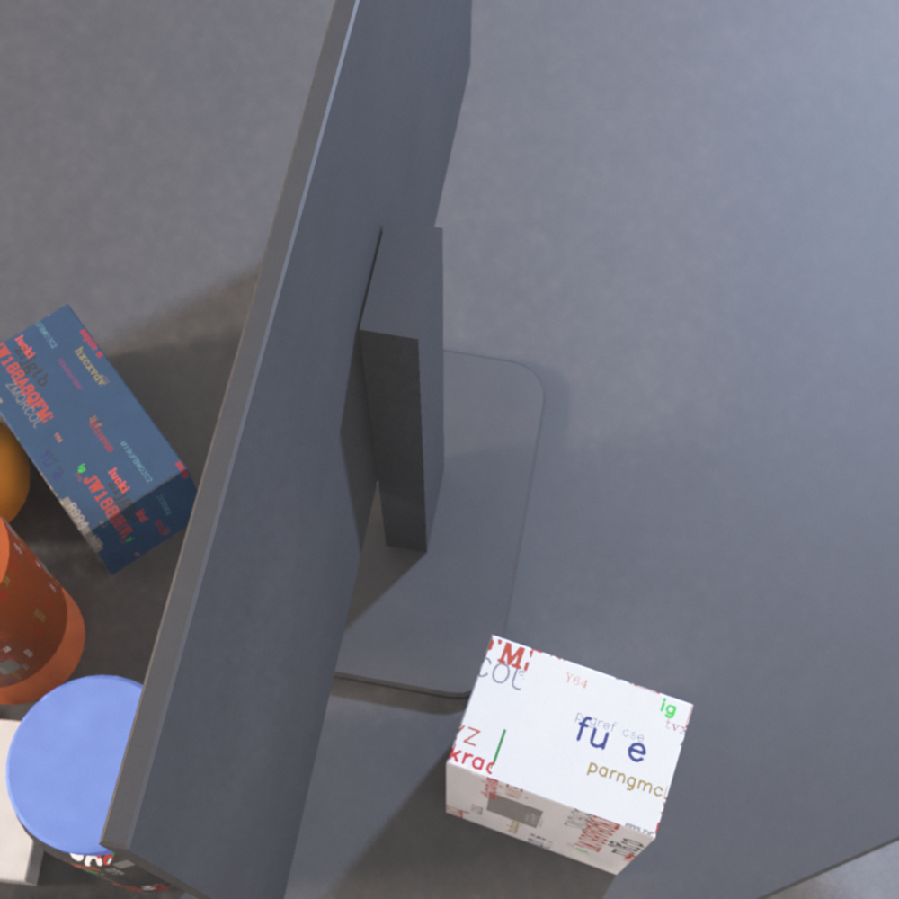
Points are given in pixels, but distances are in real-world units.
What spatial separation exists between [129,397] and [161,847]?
440 millimetres

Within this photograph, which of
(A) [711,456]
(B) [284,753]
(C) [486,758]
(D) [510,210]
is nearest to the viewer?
(B) [284,753]

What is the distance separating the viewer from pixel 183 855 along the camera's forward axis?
1.327 feet

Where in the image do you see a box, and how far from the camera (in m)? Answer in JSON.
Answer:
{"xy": [93, 440], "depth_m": 0.767}

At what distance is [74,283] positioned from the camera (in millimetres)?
891

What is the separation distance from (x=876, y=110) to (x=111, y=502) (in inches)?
23.29

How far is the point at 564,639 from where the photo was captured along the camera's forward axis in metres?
0.80

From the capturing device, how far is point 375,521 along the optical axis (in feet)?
2.67

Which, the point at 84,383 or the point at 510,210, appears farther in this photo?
the point at 510,210

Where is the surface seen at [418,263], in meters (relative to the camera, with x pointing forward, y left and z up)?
(0.573, 0.013, 0.079)

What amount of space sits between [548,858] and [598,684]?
0.16 meters

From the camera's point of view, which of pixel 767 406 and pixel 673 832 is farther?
pixel 767 406

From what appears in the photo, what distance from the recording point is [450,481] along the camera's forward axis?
2.705ft

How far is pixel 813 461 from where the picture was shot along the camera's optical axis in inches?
33.11

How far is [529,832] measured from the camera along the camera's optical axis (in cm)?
71.5

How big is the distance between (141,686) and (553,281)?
40.2 cm

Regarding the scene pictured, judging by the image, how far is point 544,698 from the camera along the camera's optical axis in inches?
24.84

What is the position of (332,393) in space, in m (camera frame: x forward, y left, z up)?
(0.529, 0.046, 0.022)
